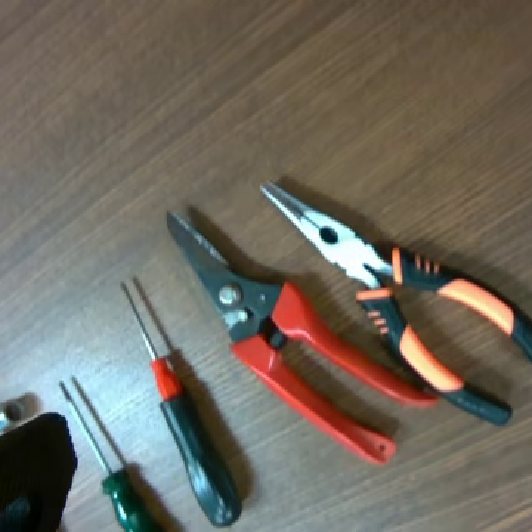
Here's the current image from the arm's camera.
To bring the green screwdriver at x=129, y=504 horizontally closer to the orange-handled pliers at x=343, y=249, is moving it rightward in the image the wrong way? -> No.
In the camera's view, should the gripper head right or left to get from the orange-handled pliers at x=343, y=249 to the green screwdriver at x=129, y=504? -> Left.
